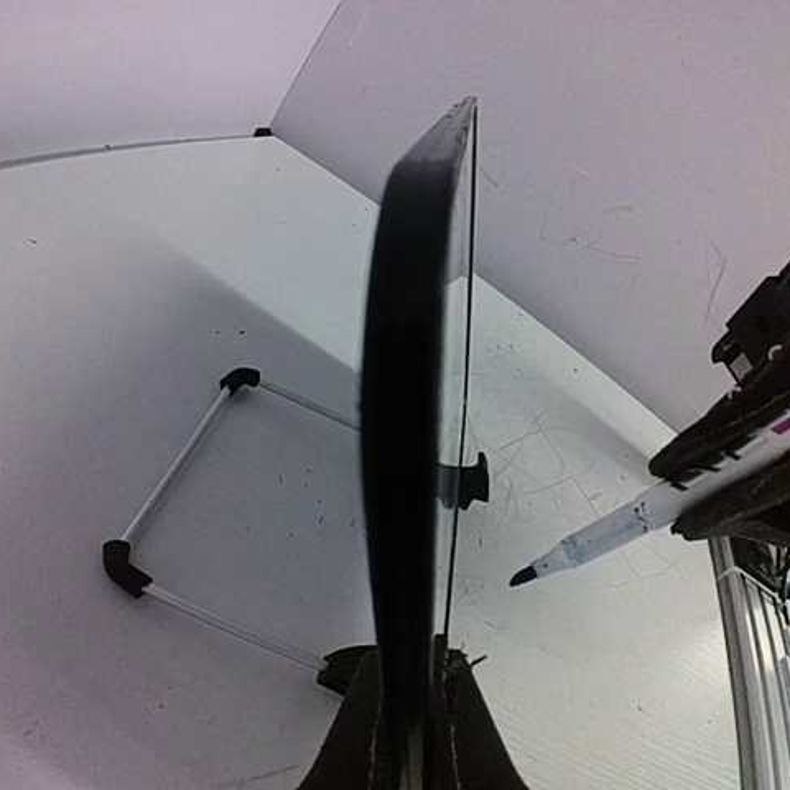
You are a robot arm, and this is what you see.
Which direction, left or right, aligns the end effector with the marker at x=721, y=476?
Right
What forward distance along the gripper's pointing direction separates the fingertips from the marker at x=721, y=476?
3.5 centimeters
